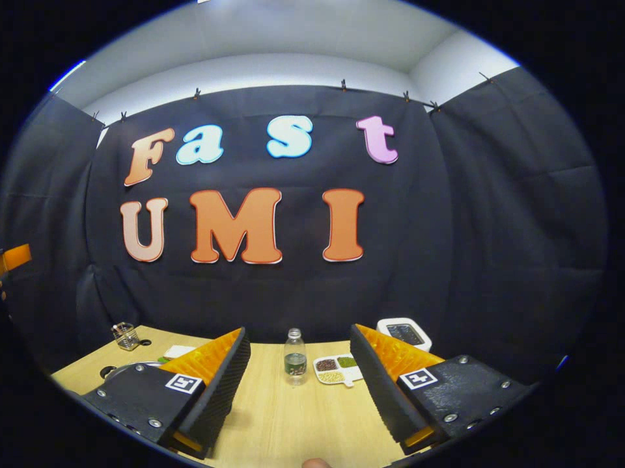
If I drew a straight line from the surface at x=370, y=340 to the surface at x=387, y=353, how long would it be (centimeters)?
I'd say 2.1 centimetres.
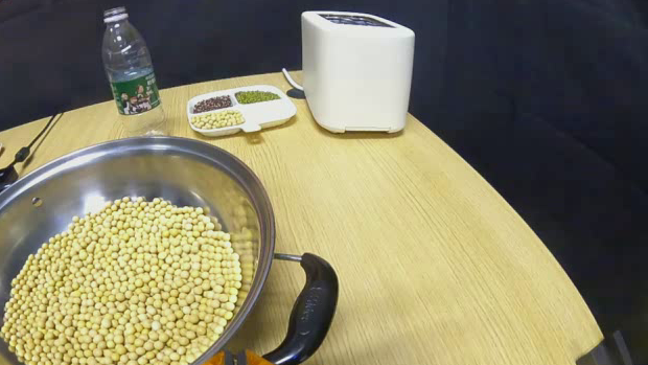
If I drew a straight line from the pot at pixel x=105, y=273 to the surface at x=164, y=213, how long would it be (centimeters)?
I'd say 8.2 centimetres.
